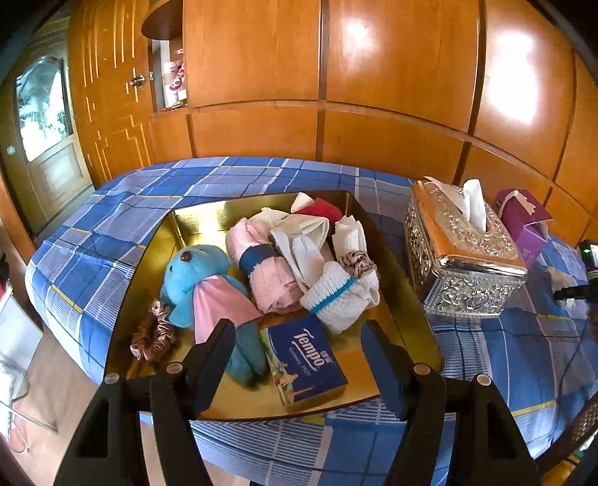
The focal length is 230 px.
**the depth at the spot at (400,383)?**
7 cm.

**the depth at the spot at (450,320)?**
22 cm.

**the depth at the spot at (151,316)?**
21 cm.

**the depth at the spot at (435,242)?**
18 cm.

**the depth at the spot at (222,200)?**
31 cm.

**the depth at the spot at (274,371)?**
17 cm.

